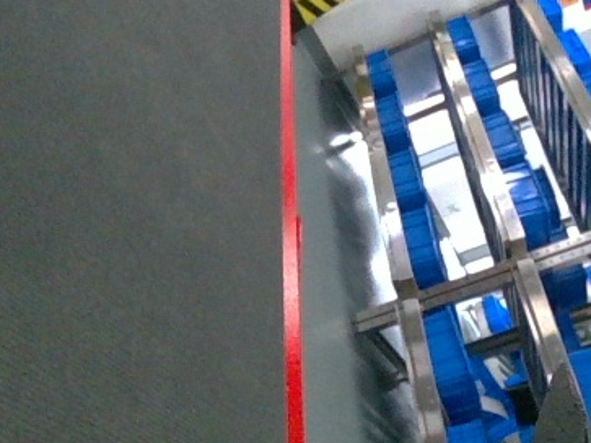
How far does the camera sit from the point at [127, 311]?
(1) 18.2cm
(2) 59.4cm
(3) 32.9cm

3

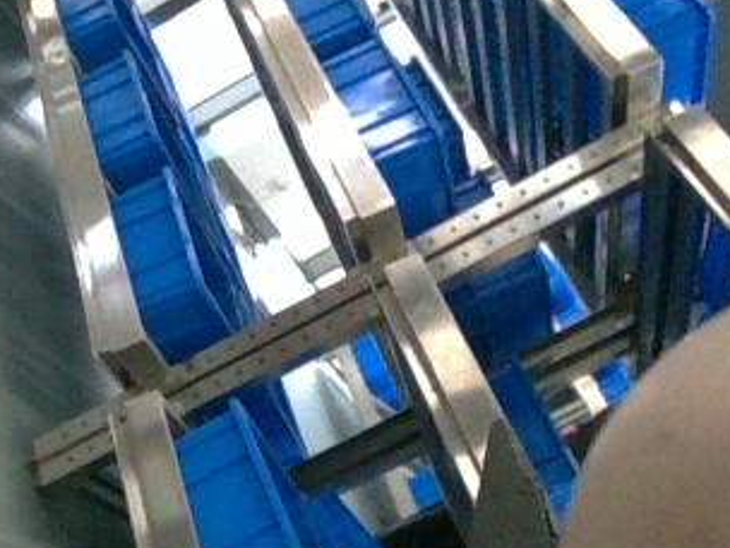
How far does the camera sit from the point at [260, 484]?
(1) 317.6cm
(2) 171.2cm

2

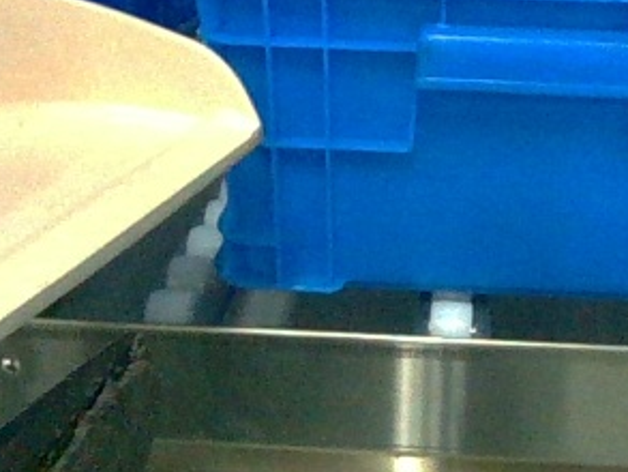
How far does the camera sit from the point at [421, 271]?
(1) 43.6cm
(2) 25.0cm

1

